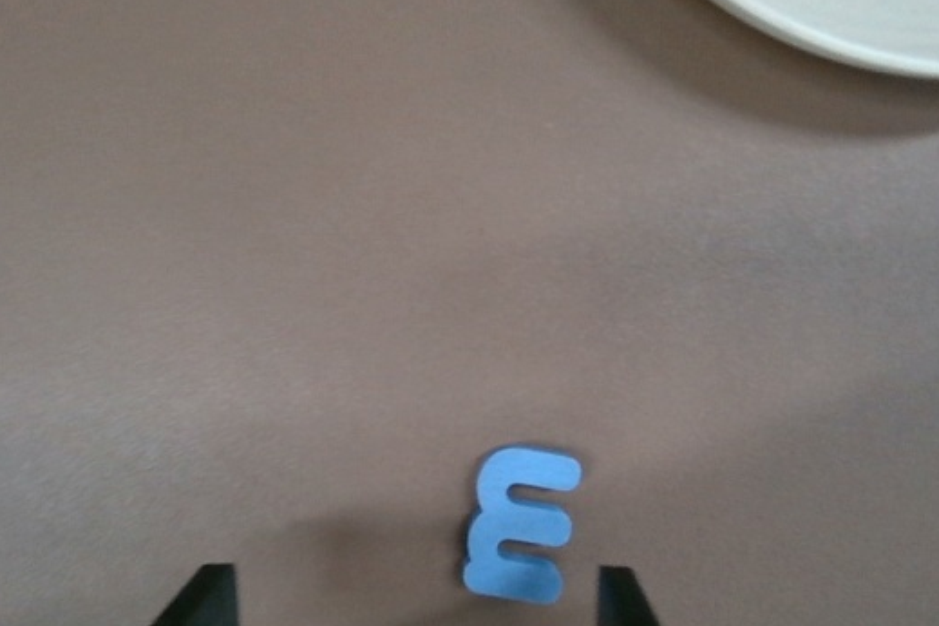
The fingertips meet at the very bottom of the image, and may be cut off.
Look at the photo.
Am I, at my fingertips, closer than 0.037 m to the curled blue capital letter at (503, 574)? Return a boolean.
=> true
